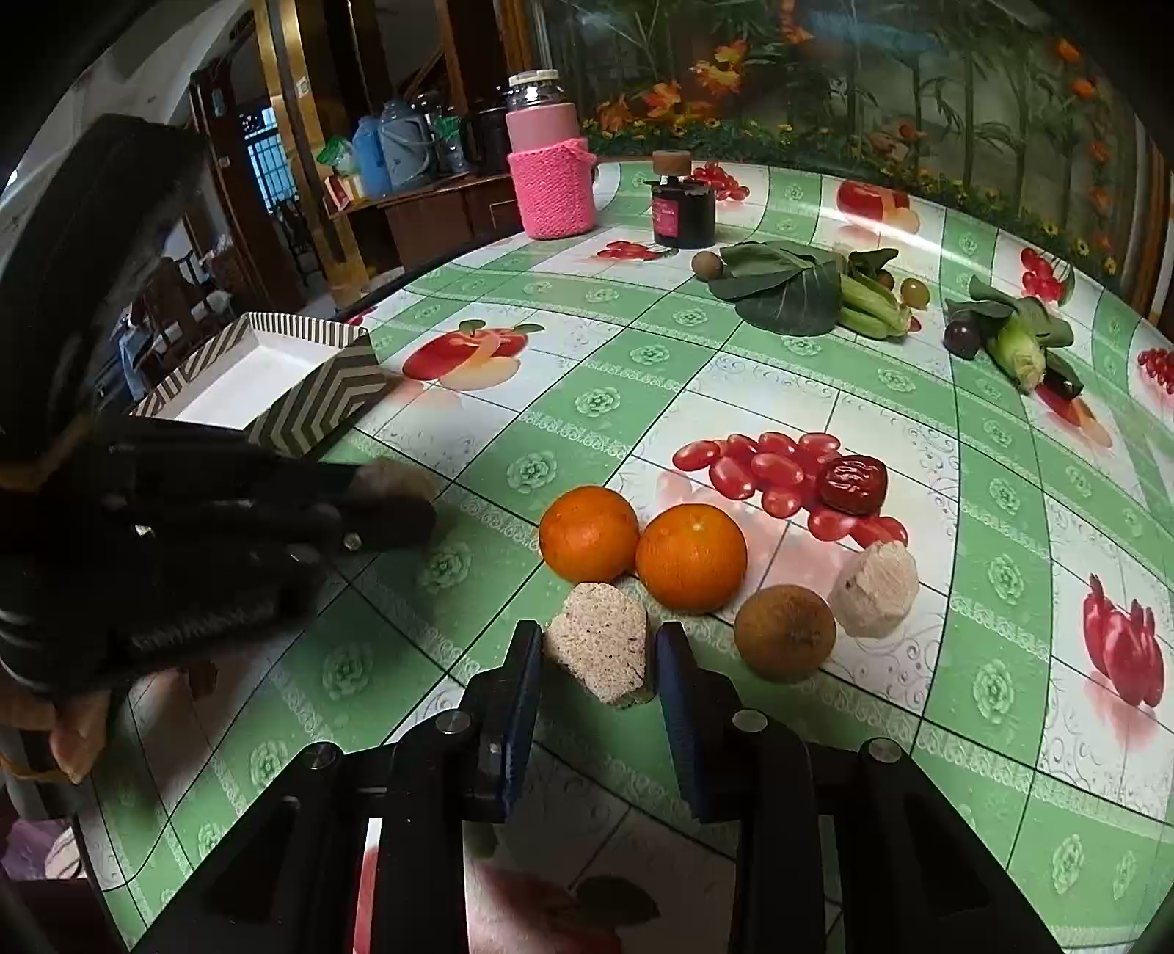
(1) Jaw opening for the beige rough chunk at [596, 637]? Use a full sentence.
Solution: Edge to edge, the beige rough chunk at [596, 637] spans 27 mm.
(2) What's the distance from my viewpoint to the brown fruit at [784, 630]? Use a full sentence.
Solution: In camera coordinates, the brown fruit at [784, 630] has a depth of 104 mm.
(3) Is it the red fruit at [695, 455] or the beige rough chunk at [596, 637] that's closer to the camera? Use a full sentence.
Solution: Between the red fruit at [695, 455] and the beige rough chunk at [596, 637], the one that comes first in depth is the beige rough chunk.
